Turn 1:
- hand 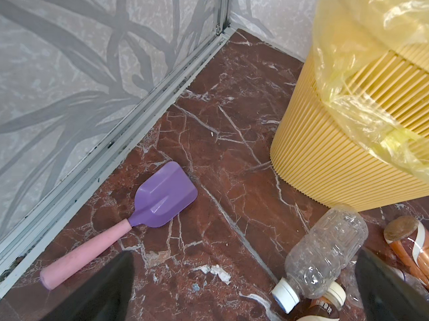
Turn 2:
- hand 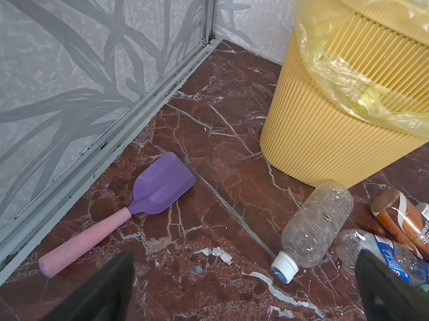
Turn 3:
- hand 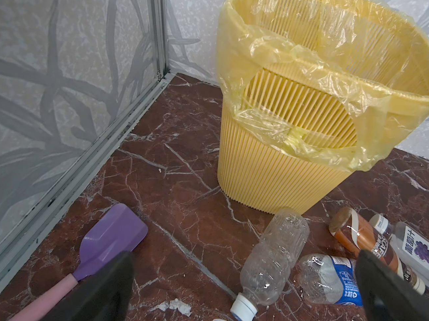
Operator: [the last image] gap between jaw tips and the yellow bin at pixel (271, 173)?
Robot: 0.230 m
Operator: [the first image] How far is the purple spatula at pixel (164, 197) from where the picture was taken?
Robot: 0.333 m
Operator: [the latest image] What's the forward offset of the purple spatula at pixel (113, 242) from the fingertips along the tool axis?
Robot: 0.169 m
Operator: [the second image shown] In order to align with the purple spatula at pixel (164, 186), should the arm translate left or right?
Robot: Left
